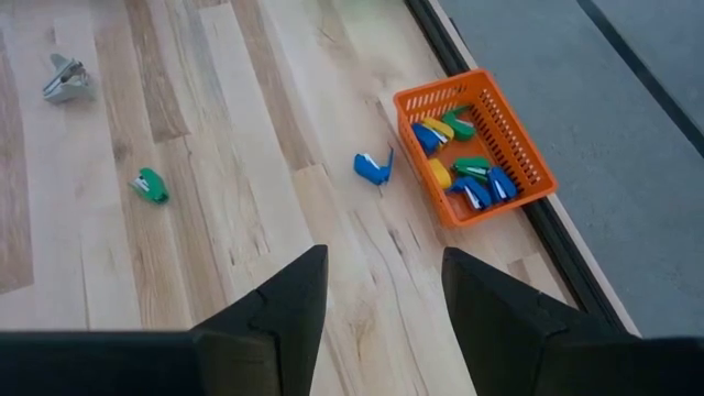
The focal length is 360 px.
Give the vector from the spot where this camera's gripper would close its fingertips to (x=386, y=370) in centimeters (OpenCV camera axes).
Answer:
(2.1, 13.8, 21.8)

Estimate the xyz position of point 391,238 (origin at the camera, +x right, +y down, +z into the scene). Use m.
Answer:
(0.040, 0.040, 0.372)

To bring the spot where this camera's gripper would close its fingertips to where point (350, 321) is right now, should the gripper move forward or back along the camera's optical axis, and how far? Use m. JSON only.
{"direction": "forward", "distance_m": 0.232}

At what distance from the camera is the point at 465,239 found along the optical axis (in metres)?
0.376

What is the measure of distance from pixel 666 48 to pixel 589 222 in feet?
3.366

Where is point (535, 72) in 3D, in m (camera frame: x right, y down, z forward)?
(0.804, -0.561, 1.561)

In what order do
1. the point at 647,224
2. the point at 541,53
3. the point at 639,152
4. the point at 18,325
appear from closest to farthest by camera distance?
the point at 18,325, the point at 647,224, the point at 639,152, the point at 541,53

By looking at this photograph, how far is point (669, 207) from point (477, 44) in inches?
39.51

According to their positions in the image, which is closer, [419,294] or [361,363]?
[361,363]

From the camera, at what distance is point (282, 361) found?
6.2cm

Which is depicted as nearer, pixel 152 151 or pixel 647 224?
pixel 152 151

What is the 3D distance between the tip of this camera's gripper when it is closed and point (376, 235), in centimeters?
26.5

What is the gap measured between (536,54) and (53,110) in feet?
5.775

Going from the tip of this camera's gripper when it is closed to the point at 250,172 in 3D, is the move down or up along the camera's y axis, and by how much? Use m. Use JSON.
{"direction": "up", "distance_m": 0.049}

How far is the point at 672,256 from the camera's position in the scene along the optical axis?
1.281 meters

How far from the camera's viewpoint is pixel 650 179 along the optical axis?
4.565ft

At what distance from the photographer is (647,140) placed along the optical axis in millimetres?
1459

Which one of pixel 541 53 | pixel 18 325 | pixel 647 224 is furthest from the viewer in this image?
pixel 541 53

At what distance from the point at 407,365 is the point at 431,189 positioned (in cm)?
17.1

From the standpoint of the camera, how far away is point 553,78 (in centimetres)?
155.1

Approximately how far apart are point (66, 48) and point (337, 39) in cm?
33.5

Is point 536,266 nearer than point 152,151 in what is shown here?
Yes

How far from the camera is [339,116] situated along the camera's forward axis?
42.3 centimetres

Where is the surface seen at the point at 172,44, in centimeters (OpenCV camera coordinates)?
(-22.8, -19.6, 44.8)

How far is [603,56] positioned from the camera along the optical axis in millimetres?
1611

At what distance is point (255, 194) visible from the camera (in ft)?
1.255

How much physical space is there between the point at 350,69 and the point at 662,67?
186.8cm
